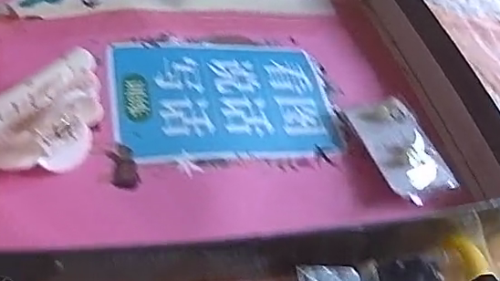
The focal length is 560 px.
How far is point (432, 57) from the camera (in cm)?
34.5
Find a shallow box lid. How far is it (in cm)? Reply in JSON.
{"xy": [432, 46], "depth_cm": 34.7}
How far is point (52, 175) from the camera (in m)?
0.251
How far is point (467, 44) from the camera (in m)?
0.401
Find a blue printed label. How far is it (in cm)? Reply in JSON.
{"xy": [218, 106], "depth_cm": 29.8}
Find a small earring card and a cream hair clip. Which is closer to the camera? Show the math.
Small earring card: at (401, 147), depth ≈ 29.3 cm
Cream hair clip: at (36, 124), depth ≈ 23.7 cm
Compare the depths: 23.7 < 29.3
Answer: cream hair clip
